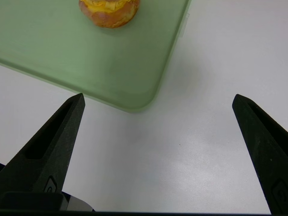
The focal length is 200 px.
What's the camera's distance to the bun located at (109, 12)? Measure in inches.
approx. 8.6in
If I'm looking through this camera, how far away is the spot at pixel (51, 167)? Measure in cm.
approx. 7.5cm
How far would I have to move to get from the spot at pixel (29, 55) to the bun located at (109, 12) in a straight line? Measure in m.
approx. 0.139m
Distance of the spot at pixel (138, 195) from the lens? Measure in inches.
approx. 10.3in
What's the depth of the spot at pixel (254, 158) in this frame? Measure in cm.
approx. 9.5cm
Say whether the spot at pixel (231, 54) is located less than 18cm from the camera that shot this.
no
